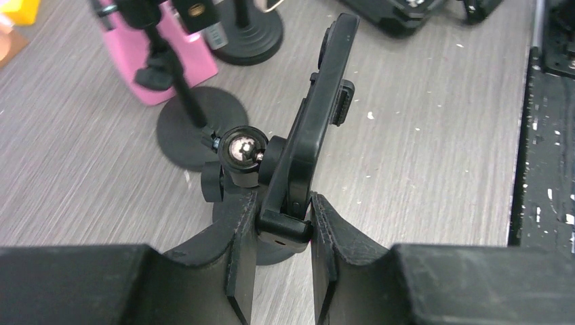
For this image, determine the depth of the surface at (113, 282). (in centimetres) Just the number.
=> 3.1
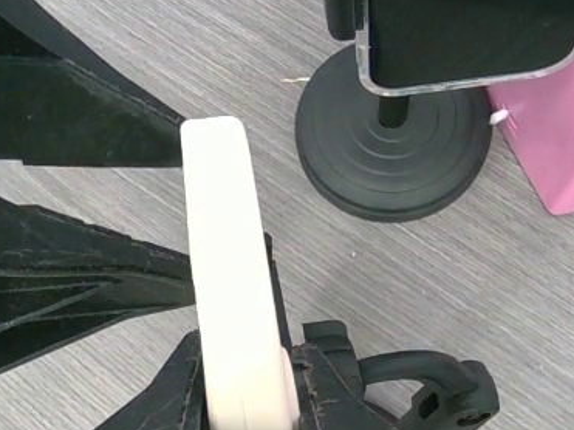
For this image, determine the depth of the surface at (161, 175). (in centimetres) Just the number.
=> 41.3
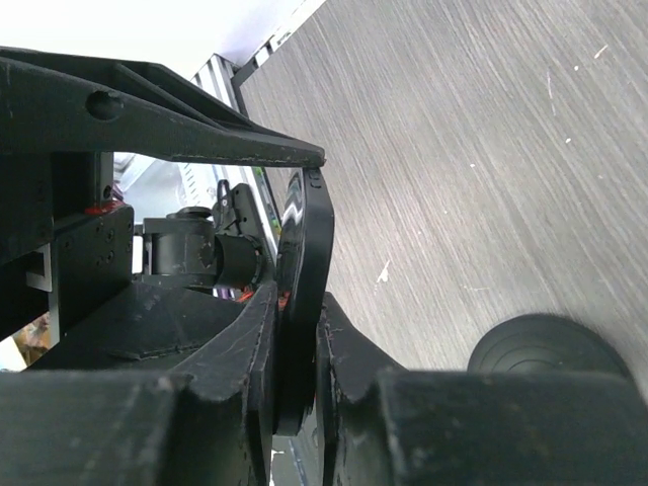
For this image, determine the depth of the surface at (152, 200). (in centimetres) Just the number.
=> 68.5
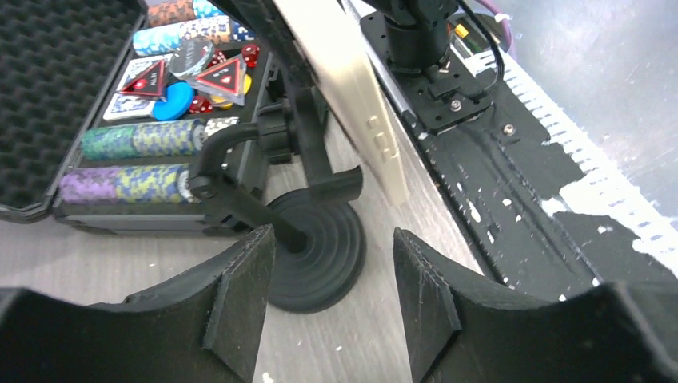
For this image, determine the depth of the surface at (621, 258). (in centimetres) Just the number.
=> 25.4
